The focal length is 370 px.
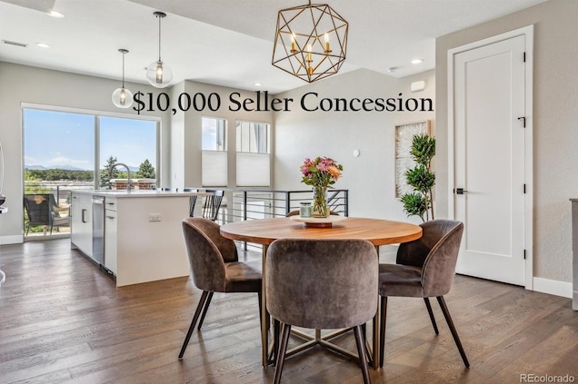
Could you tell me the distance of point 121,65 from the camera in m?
6.22

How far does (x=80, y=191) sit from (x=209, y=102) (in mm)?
3311

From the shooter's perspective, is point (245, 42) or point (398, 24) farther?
point (245, 42)

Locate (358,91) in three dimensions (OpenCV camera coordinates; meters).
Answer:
(1.23, -1.78, 6.60)

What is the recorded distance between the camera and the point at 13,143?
20.1ft

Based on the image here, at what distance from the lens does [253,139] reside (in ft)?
27.5

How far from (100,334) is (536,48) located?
4355 millimetres

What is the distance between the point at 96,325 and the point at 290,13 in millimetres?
3209

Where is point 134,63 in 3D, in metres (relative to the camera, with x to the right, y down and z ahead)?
(-2.52, -2.10, 6.07)

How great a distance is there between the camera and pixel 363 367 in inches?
65.9

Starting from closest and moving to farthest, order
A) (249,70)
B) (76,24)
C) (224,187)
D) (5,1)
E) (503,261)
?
(5,1) → (503,261) → (76,24) → (249,70) → (224,187)

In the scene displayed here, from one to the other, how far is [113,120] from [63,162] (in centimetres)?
119

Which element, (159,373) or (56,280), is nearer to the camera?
(159,373)

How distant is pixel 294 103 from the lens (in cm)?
793

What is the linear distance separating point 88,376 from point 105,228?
7.32 feet

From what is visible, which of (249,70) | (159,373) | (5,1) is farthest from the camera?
(249,70)

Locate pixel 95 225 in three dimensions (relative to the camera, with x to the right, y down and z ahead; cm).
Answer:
(-219, 38, 424)

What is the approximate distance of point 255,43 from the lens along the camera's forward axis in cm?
532

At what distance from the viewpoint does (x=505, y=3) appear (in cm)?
345

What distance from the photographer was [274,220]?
2.59 meters

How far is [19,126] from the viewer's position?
6.16 metres

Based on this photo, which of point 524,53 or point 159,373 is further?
point 524,53

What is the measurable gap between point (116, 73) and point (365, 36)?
467cm
